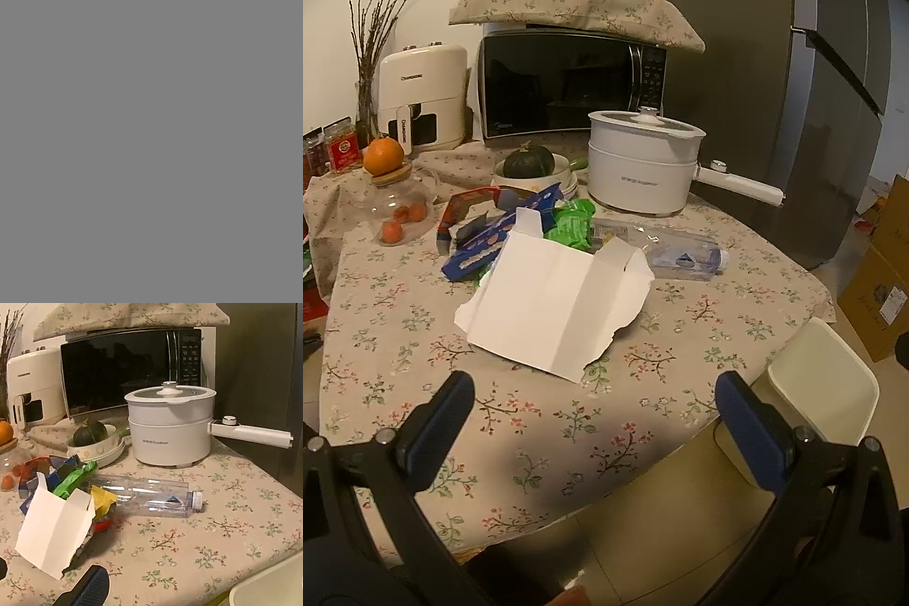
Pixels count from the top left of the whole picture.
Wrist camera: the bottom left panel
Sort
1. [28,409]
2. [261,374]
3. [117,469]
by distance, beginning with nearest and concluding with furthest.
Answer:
1. [117,469]
2. [261,374]
3. [28,409]

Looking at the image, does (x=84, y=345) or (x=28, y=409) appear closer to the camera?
(x=84, y=345)

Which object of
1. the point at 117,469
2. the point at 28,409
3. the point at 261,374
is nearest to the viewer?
the point at 117,469

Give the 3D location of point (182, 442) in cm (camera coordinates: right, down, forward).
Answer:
(7.4, -2.8, 55.6)

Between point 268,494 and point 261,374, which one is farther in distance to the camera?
point 261,374

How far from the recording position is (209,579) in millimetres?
278

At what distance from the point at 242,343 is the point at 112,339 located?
46.3 cm

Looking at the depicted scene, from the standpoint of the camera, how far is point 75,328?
598 mm

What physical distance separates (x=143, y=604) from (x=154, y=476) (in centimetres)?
33.7

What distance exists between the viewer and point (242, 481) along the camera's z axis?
1.638ft

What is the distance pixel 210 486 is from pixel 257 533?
16.9 centimetres

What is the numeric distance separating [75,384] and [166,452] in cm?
38.3

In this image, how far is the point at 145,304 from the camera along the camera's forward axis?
62.1 centimetres

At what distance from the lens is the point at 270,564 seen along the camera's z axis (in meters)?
0.303

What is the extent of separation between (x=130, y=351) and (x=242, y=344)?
16.14 inches

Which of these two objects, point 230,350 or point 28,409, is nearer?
point 28,409

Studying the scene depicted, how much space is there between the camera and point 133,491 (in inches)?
16.72

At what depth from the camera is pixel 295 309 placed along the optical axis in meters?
0.456

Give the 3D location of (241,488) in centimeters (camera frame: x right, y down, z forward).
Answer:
(19.4, 7.1, 47.8)

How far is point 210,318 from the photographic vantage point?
25.03 inches

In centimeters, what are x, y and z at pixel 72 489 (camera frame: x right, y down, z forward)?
(-13.7, 5.4, 38.5)

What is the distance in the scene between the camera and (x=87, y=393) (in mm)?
720

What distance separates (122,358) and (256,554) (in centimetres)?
65.1
